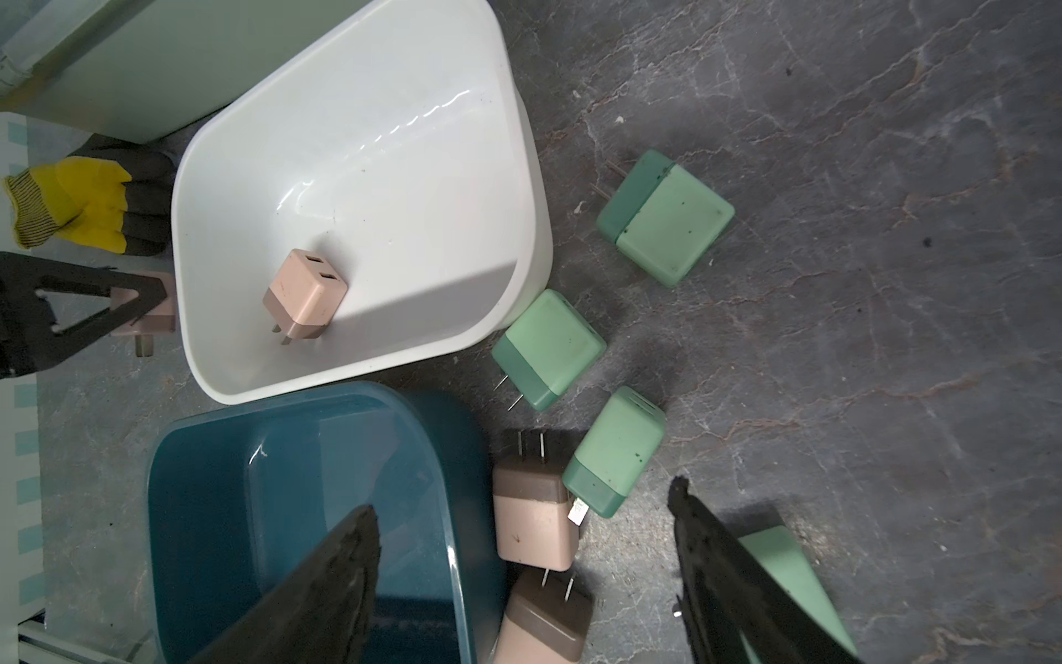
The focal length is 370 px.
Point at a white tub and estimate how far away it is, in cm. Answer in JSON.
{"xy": [370, 160], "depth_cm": 26.5}
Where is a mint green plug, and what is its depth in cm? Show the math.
Position in the image: (665, 217)
Edge pixels: (620, 186), (705, 250)
Apparent span = √((705 − 620)² + (250 − 186)²) = 106 px
Physical span ≈ 4.7 cm
Distance = focal length × physical span ÷ apparent span = 370 × 4.7 ÷ 106 = 16.4 cm
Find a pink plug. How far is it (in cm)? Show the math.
Position in the image: (307, 289)
Edge pixels: (272, 283), (332, 317)
Apparent span = √((332 − 272)² + (317 − 283)²) = 69 px
Physical span ≈ 4.7 cm
Distance = focal length × physical span ÷ apparent span = 370 × 4.7 ÷ 69 = 25.2 cm
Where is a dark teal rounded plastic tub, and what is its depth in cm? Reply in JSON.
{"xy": [260, 473], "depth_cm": 30.5}
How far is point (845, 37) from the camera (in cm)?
16.4
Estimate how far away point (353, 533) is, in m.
0.083
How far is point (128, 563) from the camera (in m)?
0.382
